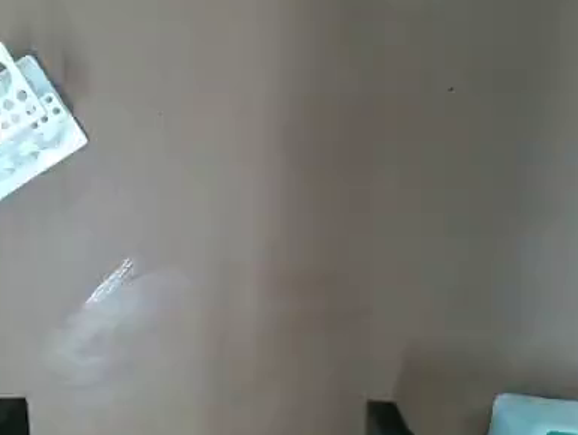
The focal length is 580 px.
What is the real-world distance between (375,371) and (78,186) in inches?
14.52

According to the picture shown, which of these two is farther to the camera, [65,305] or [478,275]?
[478,275]

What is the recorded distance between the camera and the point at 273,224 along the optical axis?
1.965 ft

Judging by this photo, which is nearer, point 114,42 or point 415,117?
point 114,42

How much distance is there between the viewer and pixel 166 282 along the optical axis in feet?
1.95

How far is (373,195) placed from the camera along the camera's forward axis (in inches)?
23.93

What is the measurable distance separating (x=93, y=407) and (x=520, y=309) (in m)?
0.47

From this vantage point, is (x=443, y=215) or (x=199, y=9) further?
(x=443, y=215)

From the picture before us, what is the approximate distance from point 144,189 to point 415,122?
0.28m

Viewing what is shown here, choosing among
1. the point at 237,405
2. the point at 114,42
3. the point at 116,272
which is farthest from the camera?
the point at 237,405

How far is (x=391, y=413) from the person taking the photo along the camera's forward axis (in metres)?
0.13

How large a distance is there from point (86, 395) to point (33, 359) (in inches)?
2.66

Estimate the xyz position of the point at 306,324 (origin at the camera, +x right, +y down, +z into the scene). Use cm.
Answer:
(1.7, 11.4, 62.1)

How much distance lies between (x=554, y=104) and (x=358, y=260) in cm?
25.4

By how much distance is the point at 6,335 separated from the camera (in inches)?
22.85

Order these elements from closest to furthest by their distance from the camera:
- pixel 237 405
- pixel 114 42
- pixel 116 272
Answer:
1. pixel 114 42
2. pixel 116 272
3. pixel 237 405

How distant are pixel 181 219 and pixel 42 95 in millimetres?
181

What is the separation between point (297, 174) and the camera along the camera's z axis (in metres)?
0.59

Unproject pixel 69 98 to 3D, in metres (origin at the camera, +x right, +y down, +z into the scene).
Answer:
(-0.215, -0.117, 0.552)

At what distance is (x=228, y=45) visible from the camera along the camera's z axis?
565mm

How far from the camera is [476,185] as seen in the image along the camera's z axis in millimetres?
620

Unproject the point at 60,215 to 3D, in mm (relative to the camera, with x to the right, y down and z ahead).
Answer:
(-231, -2, 569)

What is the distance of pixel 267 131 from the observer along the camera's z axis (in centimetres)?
58.3
